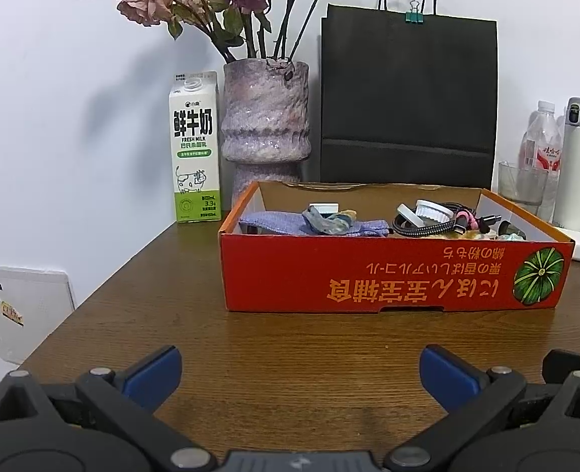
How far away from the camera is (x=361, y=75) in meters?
0.482

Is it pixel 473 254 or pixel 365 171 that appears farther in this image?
pixel 365 171

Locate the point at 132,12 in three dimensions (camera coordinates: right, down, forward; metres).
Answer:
(-0.190, -0.271, 0.366)

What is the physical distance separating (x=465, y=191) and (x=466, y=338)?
0.286 m

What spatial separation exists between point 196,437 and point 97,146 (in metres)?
0.649

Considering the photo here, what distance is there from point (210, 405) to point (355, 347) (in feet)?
0.379

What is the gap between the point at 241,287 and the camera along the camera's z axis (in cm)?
30.8

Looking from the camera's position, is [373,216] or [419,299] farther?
[373,216]

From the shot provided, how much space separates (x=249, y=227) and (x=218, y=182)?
0.235m

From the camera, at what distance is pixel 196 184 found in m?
0.560

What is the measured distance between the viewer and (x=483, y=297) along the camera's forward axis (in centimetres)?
30.2

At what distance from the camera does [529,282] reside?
0.294 metres

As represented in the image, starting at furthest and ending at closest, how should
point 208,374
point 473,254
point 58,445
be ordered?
1. point 473,254
2. point 208,374
3. point 58,445

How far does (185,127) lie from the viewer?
0.530 metres

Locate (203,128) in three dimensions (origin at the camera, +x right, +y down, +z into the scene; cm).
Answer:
(-12.8, -16.0, 53.4)

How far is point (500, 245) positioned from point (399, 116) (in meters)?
0.274

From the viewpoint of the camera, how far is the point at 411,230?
13.95 inches

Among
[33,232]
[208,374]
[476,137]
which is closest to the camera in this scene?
[208,374]

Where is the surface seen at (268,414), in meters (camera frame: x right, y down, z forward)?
(-0.013, 0.106, 0.206)

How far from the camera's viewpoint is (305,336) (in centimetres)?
28.4

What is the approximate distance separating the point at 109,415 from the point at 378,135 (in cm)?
49.6

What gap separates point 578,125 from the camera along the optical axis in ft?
1.376

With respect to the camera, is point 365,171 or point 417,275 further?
point 365,171
